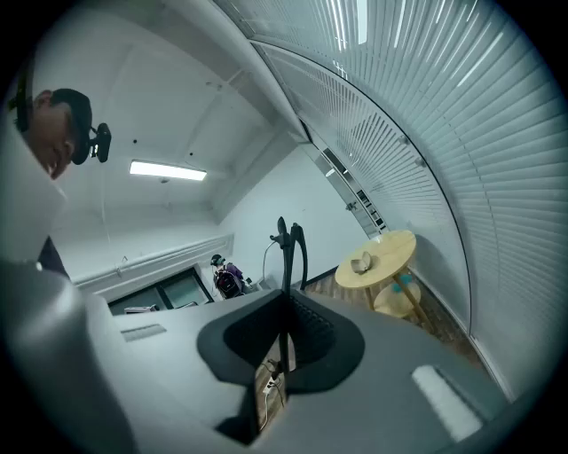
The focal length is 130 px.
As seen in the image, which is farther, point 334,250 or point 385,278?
point 334,250

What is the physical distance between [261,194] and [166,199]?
2238mm

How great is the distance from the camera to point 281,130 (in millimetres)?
2574

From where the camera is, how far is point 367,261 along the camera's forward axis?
0.739m

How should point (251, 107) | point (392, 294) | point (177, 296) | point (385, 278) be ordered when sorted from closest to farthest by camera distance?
point (385, 278)
point (392, 294)
point (251, 107)
point (177, 296)

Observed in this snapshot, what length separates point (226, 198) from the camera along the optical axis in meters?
3.360

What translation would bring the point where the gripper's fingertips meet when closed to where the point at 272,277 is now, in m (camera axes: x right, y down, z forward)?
(-0.294, 1.280, 3.047)

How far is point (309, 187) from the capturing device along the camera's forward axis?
2.550 meters

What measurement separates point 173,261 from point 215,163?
7.459 ft

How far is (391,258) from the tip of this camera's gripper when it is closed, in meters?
0.815

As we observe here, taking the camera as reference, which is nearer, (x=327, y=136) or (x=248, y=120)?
(x=327, y=136)

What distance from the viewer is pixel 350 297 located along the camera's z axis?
1.598m

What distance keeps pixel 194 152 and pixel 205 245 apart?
196.4 centimetres

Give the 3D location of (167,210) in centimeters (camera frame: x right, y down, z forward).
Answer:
(-278.5, -31.4, 256.5)

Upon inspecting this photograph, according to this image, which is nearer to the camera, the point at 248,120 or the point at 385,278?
the point at 385,278

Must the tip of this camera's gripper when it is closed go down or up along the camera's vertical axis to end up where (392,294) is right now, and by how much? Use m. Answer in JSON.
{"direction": "down", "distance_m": 0.525}

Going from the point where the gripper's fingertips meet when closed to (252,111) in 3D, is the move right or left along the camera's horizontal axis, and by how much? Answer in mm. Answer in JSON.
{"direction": "left", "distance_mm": 574}

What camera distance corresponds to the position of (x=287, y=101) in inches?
47.06

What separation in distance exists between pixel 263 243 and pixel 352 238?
1.955 meters

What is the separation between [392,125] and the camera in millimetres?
378

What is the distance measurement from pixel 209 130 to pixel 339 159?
2.214 metres

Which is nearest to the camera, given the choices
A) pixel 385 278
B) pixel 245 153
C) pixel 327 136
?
pixel 385 278

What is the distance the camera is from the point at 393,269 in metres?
0.546

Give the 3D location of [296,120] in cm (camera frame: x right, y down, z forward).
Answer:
(16.2, -143.6, 158.0)

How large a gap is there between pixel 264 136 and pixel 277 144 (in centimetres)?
40.8

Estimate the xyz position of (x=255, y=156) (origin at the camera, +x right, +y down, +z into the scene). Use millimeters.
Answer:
(-693, -1560, 2873)

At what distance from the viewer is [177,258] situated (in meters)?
2.275
